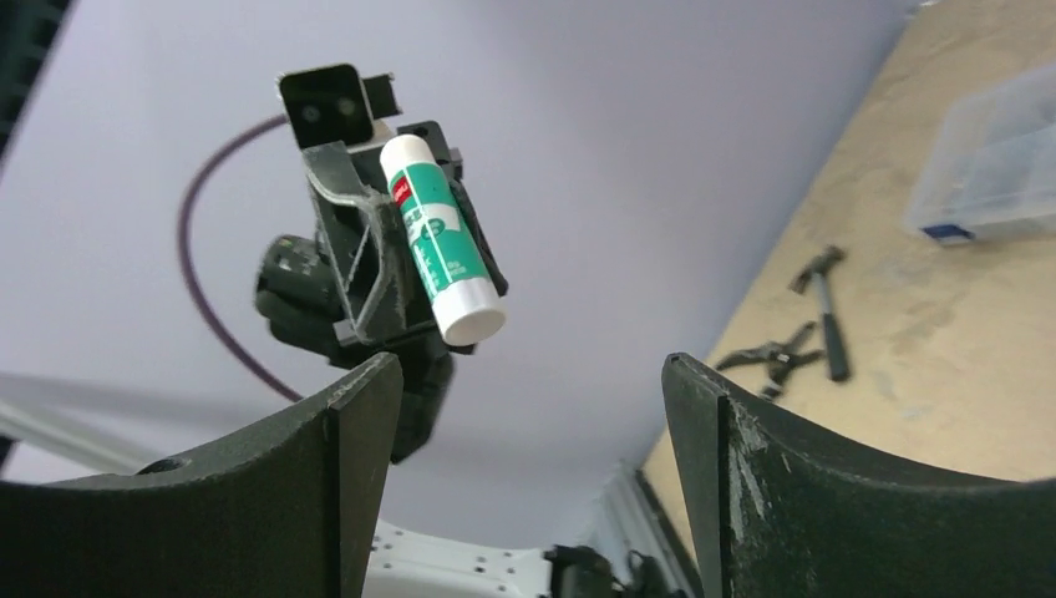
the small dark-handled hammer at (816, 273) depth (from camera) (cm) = 59.9
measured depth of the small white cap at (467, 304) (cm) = 15.7
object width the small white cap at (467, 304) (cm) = 2.0
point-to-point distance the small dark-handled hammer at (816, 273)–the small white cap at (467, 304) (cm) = 55.4
